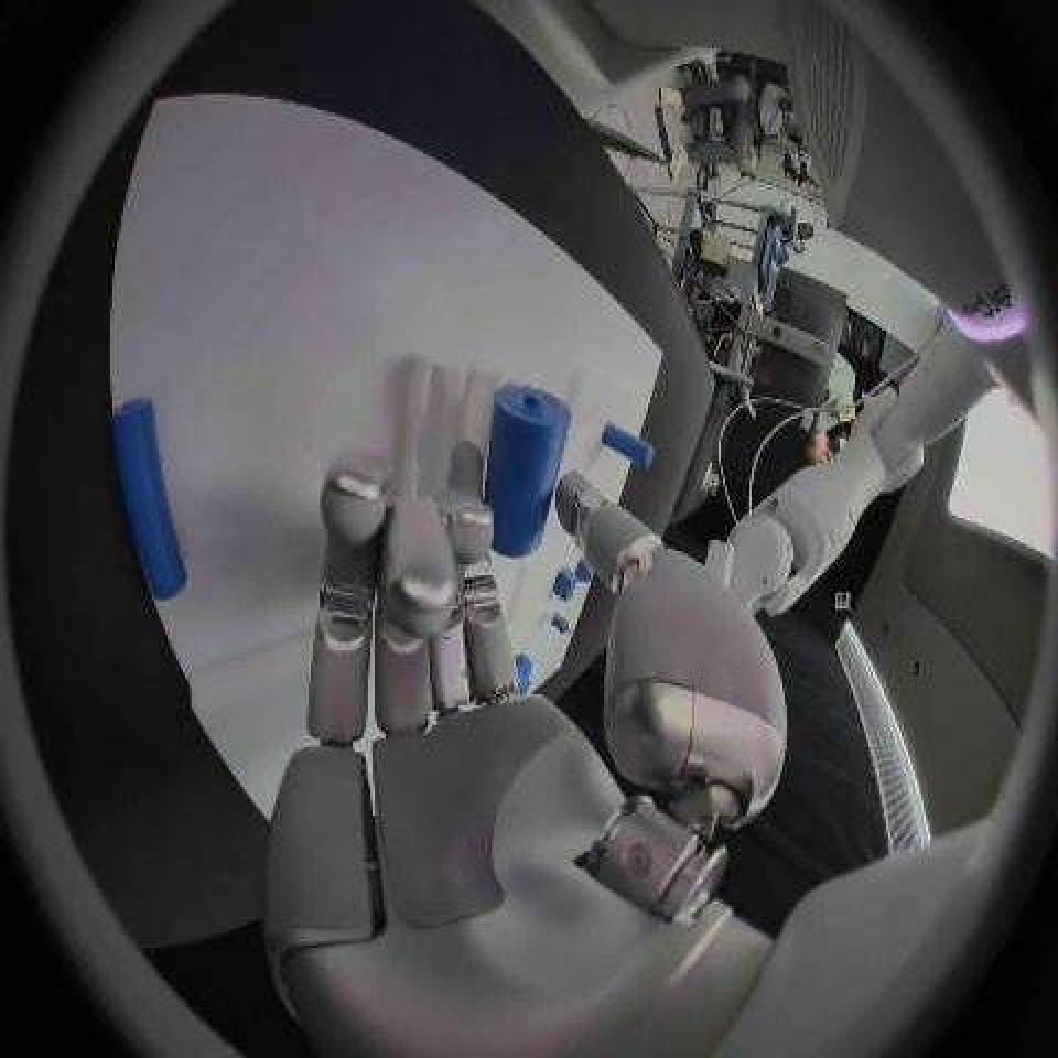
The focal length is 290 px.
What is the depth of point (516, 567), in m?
0.229
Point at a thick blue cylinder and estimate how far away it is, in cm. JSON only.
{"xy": [530, 428], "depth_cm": 11.2}
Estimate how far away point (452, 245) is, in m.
0.101
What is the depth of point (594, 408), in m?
0.219
